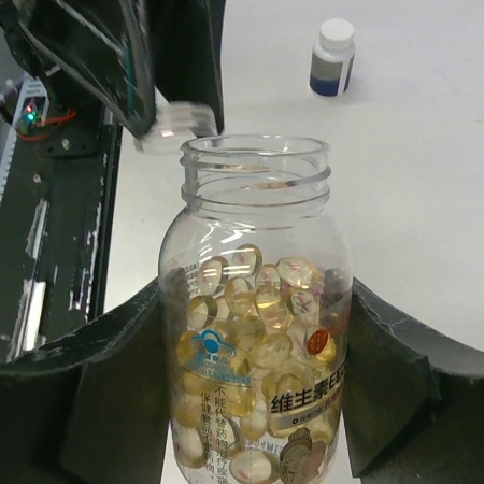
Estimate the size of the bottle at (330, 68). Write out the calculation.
Real span ≈ 8.9 cm
Endpoints: (327, 95), (338, 19)
Span in the image = √((338 - 327)² + (95 - 19)²) = 77 px
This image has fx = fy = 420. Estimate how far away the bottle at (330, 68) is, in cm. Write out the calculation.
Distance from the camera = focal length · real span / span in the image = 420 · 8.9 / 77 = 48.5 cm
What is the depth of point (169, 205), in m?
0.470
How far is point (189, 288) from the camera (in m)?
0.100
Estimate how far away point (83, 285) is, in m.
0.427
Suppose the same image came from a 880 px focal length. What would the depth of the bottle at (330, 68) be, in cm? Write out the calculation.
Distance from the camera = focal length · real span / span in the image = 880 · 8.9 / 77 = 101.7 cm
